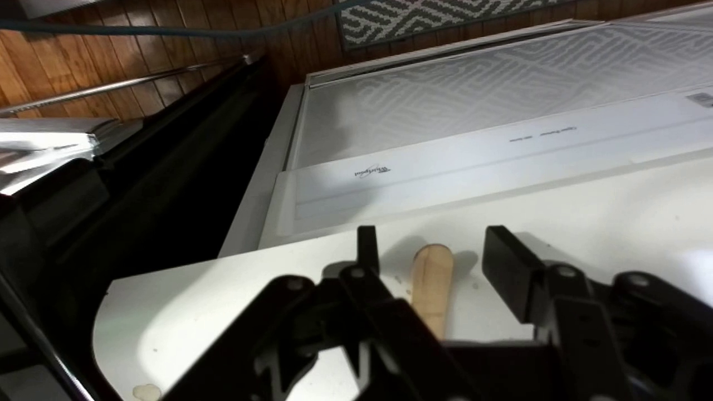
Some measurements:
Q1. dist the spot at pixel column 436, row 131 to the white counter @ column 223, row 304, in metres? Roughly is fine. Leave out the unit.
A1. 0.32

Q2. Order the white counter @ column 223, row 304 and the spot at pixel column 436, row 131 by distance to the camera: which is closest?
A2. white counter @ column 223, row 304

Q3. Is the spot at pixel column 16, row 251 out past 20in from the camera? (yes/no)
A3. no

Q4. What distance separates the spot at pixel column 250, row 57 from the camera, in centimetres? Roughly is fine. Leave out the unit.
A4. 78

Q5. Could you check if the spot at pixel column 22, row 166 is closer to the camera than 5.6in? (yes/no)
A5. no

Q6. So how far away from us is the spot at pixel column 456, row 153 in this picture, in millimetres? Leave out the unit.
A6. 324

